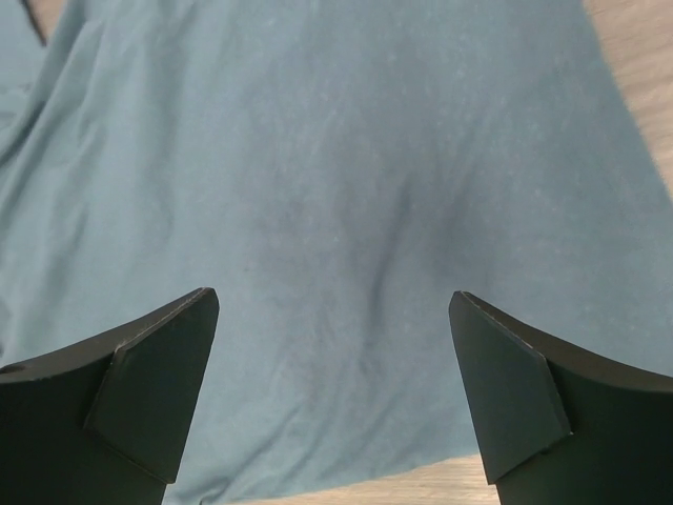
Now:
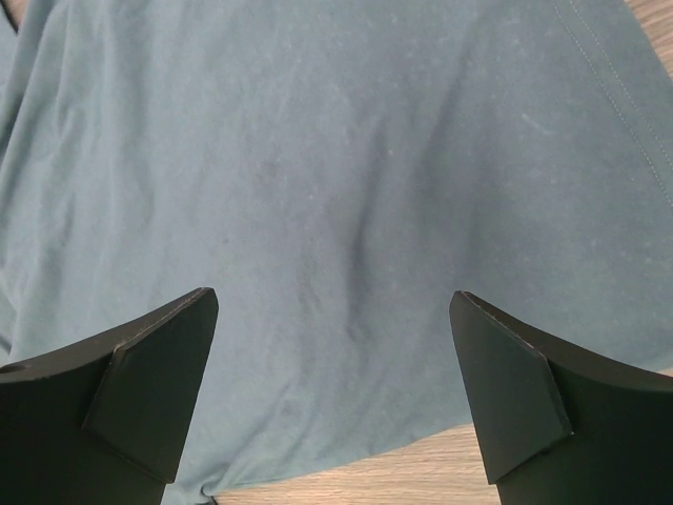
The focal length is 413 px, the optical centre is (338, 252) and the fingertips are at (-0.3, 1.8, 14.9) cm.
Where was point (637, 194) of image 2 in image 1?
[628, 272]
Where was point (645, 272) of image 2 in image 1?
[629, 337]
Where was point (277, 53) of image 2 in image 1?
[313, 102]
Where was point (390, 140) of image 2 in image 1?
[415, 197]
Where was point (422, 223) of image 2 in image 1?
[437, 275]
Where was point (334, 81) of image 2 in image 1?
[367, 136]
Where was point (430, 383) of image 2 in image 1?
[434, 417]
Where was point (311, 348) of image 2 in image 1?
[322, 377]
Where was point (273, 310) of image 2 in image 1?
[289, 339]
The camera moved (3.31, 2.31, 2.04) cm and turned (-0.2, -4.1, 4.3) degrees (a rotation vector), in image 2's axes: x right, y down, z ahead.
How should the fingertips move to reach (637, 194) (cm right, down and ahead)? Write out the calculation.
In image 1: (628, 272)
Lens distortion: small
Without the rotation = (628, 272) rotated by (0.2, 4.1, -4.3) degrees = (675, 247)
Disparity in y = 247 - 194 = 53 px
Pixels from centre = 247 - 252 = -5 px
Depth = (focal length × move down - pixels from centre × move ahead) / disparity = (413 × 2.31 - (-5) × 2.04) / 53 = (954.03 - (-10.2)) / 53 = 964.23 / 53 = 18.2 cm
Right of the camera ≈ 13.4 cm
Down from the camera ≈ -2.6 cm
From the fingertips = (right, down, depth) - fingertips = (13.4, -2.6, 18.2) - (-0.3, 1.8, 14.9) = (13.7, -4.4, 3.3) cm
Is that point where the fingertips would close? no
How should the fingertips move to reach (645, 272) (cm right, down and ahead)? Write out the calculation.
In image 1: (629, 337)
Lens distortion: small
Without the rotation = (629, 337) rotated by (0.2, 4.1, -4.3) degrees = (681, 316)
Disparity in y = 316 - 272 = 44 px
Pixels from centre = 316 - 252 = 64 px
Depth = (focal length × move down - pixels from centre × move ahead) / disparity = (413 × 2.31 - 64 × 2.04) / 44 = (954.03 - 130.56) / 44 = 823.47 / 44 = 18.7 cm
Right of the camera ≈ 14.1 cm
Down from the camera ≈ 0.9 cm
From the fingertips = (right, down, depth) - fingertips = (14.1, 0.9, 18.7) - (-0.3, 1.8, 14.9) = (14.4, -0.9, 3.8) cm
Is that point where the fingertips would close? no
